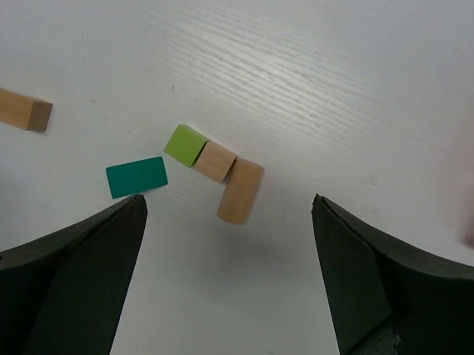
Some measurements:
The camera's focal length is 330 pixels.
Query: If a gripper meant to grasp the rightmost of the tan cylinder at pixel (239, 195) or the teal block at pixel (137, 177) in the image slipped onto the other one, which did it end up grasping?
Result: the teal block
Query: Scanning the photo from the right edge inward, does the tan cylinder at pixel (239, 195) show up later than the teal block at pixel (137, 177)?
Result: no
